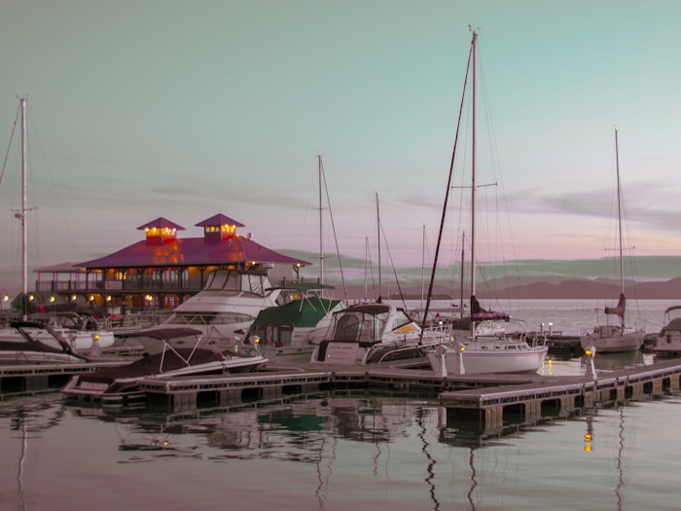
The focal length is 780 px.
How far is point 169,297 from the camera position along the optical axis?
75405 mm

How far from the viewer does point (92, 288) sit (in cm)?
7760

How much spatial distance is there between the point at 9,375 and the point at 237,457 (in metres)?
16.4

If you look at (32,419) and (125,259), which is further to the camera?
(125,259)

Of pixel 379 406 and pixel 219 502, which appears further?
pixel 379 406

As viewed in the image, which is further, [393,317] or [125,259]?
[125,259]

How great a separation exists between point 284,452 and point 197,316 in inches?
1038

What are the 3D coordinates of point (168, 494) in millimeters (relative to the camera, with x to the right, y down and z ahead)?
(-2972, 4157, 13751)

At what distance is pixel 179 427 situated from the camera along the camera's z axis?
2090 cm

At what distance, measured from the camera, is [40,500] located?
44.8ft

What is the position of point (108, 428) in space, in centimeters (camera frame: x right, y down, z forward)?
(-601, 450, 2067)

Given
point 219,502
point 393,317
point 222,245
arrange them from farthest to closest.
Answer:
1. point 222,245
2. point 393,317
3. point 219,502

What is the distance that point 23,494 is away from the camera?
553 inches

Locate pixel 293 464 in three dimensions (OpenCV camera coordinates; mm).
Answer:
(-971, 4332, 16252)

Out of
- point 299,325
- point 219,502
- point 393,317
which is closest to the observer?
point 219,502

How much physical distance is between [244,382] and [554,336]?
36300 mm

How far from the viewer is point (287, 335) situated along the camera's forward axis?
4109 cm

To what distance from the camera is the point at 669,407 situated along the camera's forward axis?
25.0m

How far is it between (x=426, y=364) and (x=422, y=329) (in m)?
2.00

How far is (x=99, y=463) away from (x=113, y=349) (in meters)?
26.6

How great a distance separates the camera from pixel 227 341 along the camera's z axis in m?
39.3

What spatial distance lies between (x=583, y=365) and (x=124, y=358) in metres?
24.5

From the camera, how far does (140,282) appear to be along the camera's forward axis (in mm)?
75117
